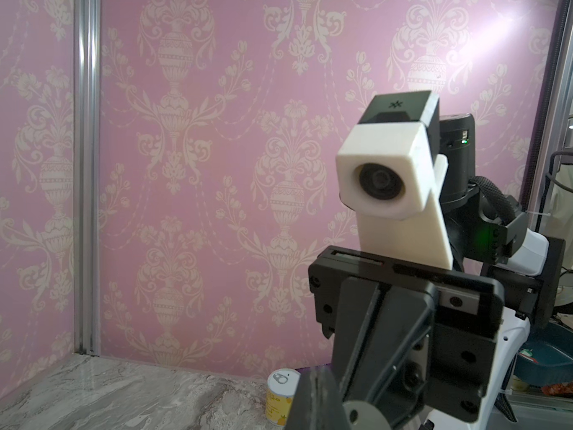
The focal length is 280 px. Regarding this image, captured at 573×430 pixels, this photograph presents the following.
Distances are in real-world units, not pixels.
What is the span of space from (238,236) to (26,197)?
0.411 m

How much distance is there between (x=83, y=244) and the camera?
732mm

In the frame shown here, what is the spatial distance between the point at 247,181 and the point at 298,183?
0.395 feet

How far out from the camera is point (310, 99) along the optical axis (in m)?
0.634

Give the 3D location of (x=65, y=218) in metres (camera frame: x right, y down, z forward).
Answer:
(-0.495, 0.009, 0.702)

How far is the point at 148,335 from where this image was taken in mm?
767

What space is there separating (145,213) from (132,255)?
0.108m

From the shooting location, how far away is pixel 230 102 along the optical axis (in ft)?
2.181

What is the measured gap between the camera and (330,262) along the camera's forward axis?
0.534 ft

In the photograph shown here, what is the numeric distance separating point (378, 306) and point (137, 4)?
809mm

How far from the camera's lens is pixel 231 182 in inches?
27.00

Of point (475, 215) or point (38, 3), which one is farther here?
point (38, 3)

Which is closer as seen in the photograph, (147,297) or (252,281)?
(252,281)

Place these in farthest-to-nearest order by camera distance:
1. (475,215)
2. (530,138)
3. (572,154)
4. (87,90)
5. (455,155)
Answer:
(87,90) → (530,138) → (572,154) → (475,215) → (455,155)

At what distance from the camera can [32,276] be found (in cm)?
64.4

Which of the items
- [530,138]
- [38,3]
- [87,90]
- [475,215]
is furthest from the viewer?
[87,90]

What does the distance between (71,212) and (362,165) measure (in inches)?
31.32

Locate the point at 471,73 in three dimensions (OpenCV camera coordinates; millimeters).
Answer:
(397, -281, 569)

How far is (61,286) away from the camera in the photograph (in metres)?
0.710

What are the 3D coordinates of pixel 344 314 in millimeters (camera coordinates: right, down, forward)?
(28, 45, 133)

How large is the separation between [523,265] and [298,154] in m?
0.464

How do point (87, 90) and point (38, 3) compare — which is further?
point (87, 90)

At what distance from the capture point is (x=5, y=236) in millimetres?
589
